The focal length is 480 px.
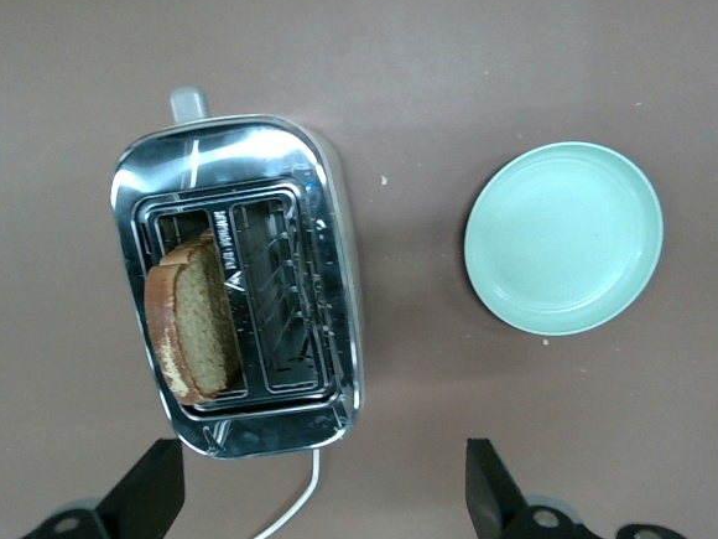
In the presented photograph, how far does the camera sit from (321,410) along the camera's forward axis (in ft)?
1.16

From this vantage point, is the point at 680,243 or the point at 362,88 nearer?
the point at 362,88

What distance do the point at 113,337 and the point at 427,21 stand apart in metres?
0.47

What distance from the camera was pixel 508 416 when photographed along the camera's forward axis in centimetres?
55.7

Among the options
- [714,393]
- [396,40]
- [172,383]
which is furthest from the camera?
[714,393]

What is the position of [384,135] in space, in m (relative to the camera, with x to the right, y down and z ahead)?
(0.026, -0.135, 0.483)

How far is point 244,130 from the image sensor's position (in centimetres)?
30.7

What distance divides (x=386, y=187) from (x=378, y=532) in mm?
424

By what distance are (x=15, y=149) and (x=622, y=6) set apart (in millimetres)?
619

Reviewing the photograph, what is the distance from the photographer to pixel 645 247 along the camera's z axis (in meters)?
0.49

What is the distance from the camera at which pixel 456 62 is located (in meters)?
0.47

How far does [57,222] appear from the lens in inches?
19.87

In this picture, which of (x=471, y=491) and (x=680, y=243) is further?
(x=680, y=243)

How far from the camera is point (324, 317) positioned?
1.100 feet

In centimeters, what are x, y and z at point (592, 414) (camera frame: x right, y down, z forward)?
(27.1, 16.8, 55.6)

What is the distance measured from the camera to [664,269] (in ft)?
1.69

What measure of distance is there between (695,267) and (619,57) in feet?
0.77

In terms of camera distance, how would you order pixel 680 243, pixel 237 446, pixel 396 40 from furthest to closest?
1. pixel 680 243
2. pixel 396 40
3. pixel 237 446

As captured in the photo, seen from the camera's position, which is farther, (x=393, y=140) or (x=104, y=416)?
(x=104, y=416)

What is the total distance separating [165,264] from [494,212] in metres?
0.33

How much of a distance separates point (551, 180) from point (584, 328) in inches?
6.30

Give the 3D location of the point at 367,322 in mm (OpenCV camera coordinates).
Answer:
(9, 59, 531)

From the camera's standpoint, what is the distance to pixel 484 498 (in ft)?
0.42
